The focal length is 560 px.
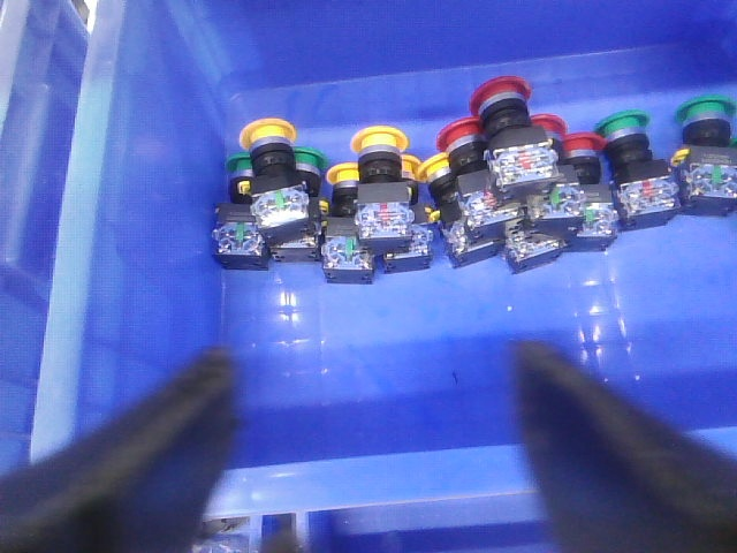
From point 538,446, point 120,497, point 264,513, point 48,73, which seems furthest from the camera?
point 48,73

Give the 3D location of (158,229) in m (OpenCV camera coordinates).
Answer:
(-0.112, -0.011, 0.299)

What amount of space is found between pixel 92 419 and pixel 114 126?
0.436 ft

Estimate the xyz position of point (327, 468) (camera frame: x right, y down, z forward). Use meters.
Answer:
(-0.015, 0.076, 0.199)

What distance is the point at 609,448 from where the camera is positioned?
0.077m

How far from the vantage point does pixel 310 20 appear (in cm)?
39.4

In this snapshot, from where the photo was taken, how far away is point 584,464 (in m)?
0.083

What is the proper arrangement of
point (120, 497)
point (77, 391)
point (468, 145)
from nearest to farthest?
point (120, 497) → point (77, 391) → point (468, 145)

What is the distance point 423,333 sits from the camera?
0.374 m

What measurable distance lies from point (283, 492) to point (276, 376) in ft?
0.585

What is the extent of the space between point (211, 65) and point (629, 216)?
1.000 ft

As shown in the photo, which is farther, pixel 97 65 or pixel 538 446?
pixel 97 65

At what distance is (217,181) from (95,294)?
18.0 cm

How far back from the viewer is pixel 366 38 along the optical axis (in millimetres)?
414

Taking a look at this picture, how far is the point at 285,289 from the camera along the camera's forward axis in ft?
1.277

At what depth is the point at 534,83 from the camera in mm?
440

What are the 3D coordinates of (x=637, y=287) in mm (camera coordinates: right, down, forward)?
(174, 24, 370)

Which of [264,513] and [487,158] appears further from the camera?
[487,158]

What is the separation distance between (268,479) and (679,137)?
36.7 centimetres

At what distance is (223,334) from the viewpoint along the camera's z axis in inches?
15.00

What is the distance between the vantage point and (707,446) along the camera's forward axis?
70mm

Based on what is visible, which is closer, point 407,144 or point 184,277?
point 184,277

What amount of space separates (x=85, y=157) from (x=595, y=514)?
248 mm
